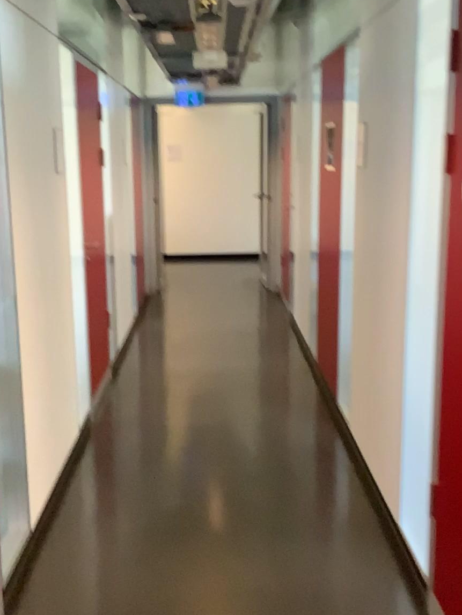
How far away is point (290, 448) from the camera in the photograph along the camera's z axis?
449 centimetres

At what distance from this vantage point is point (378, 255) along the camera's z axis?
3907mm

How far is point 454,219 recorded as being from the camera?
2.37 meters

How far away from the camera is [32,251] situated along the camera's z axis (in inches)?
148

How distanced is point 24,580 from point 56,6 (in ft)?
8.83

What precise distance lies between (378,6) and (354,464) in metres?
2.14

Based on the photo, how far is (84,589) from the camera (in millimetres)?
3070

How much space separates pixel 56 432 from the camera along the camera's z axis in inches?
161

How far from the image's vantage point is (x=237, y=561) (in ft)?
10.8

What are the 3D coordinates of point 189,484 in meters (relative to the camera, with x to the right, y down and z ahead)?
(-0.20, 0.85, 4.03)

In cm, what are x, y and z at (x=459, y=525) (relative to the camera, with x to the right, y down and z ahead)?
(66, 63, 247)

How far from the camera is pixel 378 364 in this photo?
391 cm

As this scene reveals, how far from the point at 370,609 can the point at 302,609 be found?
0.78 feet

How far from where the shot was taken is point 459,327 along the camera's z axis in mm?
2430

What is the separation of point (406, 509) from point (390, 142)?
1470 millimetres

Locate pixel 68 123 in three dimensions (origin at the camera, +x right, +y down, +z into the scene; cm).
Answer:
(-85, -96, 445)
